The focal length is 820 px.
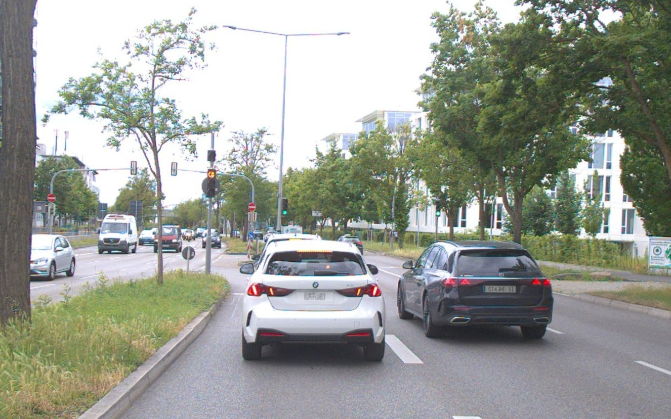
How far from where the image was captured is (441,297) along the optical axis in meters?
12.1

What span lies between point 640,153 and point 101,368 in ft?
106

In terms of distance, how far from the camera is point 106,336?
9306 mm

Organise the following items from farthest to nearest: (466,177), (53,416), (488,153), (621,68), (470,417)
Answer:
(466,177) > (488,153) > (621,68) > (470,417) > (53,416)

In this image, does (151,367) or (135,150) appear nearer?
(151,367)

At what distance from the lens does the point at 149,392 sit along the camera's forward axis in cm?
793

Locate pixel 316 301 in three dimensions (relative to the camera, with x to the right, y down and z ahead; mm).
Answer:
(-233, 1052, 9738)

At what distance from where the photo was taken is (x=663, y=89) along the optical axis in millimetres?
21841

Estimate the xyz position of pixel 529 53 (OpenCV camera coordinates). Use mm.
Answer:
(5275, -4045, 22468)

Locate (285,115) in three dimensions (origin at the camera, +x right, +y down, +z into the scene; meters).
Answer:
(-2.61, -4.62, 42.24)

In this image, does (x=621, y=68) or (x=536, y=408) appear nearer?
(x=536, y=408)

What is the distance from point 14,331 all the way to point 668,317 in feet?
42.0

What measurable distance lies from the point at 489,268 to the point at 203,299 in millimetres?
6578

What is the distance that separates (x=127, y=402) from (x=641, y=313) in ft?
43.5

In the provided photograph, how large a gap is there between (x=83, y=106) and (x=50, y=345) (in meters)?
11.4

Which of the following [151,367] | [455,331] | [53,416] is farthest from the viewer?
[455,331]

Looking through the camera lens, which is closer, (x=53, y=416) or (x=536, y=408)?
(x=53, y=416)

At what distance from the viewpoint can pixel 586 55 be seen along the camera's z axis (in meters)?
22.2

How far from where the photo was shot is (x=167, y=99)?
18874 mm

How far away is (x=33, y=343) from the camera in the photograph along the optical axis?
25.5 feet

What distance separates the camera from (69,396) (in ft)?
22.6

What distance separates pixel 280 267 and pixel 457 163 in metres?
34.0

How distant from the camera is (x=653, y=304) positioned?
17.6 meters
